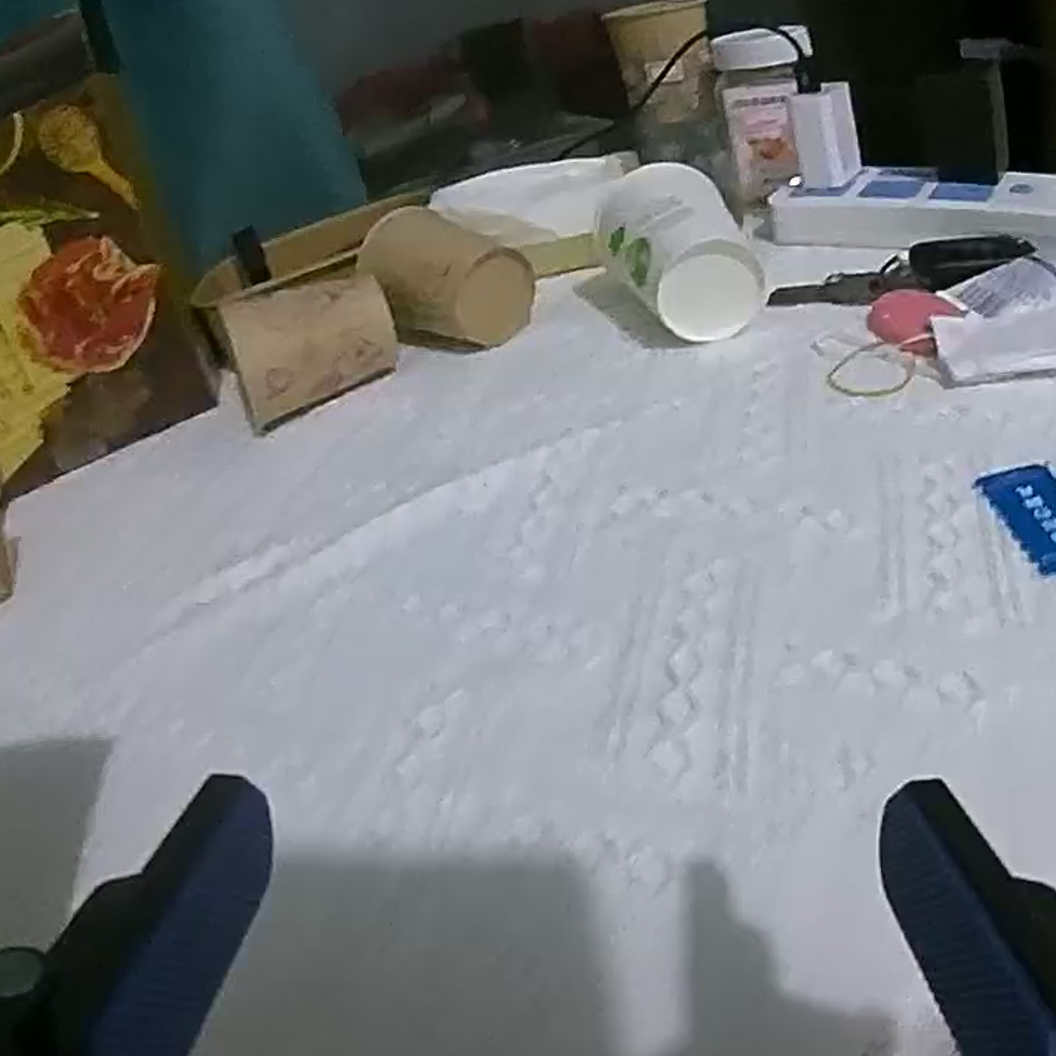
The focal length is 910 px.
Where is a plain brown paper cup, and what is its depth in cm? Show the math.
Pixel: (453, 284)
Opposite edges: (420, 334), (470, 230)
Span in pixels = √((470 - 420)² + (334 - 230)²) = 115 px
Physical span ≈ 6.2 cm
Distance = focal length × physical span / span in pixels = 910 × 6.2 / 115 = 49.1 cm
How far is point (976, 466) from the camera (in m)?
0.30
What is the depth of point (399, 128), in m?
0.86
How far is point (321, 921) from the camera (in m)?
0.21
